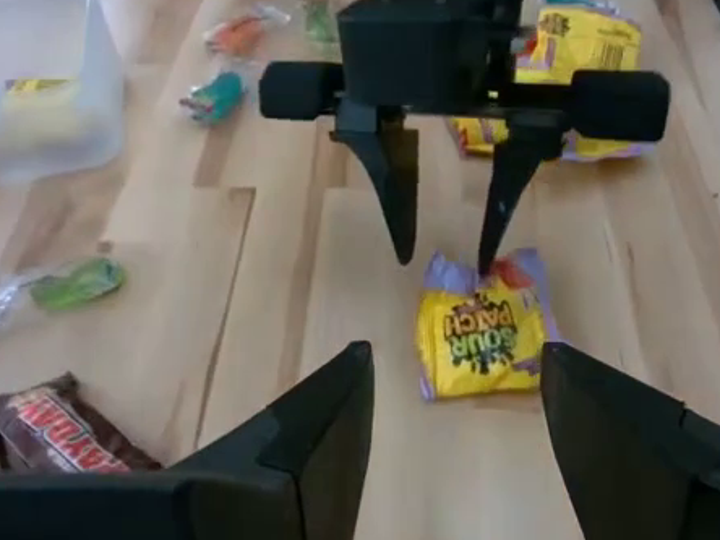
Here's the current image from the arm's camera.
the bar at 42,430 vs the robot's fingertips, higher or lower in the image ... lower
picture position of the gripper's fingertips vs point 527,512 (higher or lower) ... higher
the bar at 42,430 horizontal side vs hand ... left
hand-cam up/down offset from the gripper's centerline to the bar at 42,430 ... down by 9 cm
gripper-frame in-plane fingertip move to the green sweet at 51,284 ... left by 21 cm; down by 5 cm
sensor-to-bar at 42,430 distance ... 23 cm
